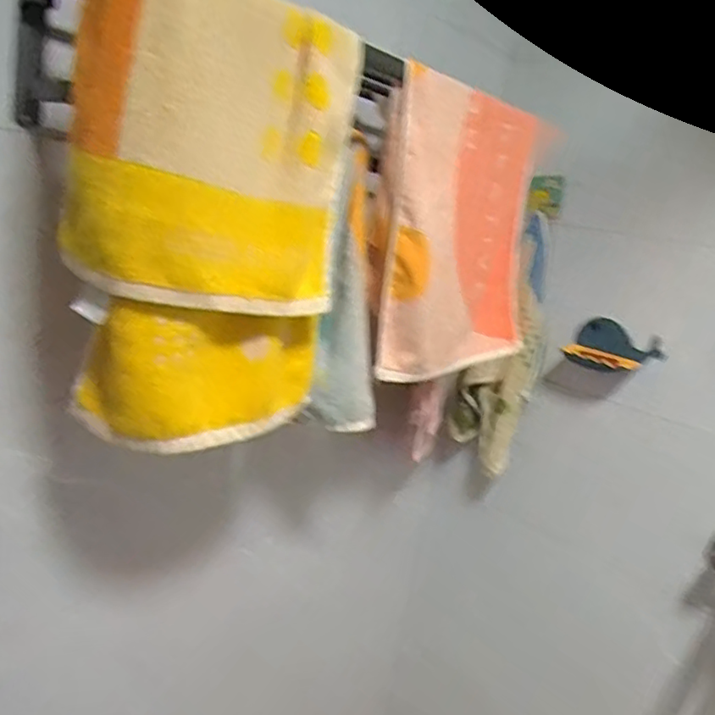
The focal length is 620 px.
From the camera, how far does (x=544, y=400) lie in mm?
1156

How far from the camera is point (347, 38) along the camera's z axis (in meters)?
0.61

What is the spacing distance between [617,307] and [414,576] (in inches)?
25.99

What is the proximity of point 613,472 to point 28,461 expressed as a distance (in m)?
0.94

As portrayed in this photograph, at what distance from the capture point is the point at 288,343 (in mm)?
684

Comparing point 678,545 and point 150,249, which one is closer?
point 150,249

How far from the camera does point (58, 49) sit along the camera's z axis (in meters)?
0.61

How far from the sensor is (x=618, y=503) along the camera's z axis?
1123 millimetres

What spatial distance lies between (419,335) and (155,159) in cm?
42.5

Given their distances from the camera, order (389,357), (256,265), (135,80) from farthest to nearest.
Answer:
(389,357) > (256,265) > (135,80)

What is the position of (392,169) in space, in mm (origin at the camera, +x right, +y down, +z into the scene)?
(42, -226, 740)

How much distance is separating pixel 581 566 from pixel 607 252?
58.3cm

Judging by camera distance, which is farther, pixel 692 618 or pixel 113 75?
pixel 692 618

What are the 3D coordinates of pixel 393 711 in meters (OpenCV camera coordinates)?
(0.073, 0.715, 1.250)

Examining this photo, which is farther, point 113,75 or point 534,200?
point 534,200

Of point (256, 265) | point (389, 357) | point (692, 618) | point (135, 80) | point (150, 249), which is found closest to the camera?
point (135, 80)

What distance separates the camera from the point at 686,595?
1.03 m

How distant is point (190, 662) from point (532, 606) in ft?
2.13

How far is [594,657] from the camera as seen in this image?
113.9cm

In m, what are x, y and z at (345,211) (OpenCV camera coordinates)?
(-0.015, -0.182, 0.770)

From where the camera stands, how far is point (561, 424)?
1152 millimetres

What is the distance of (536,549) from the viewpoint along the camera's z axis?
1204 mm

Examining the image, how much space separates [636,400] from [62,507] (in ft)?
3.03
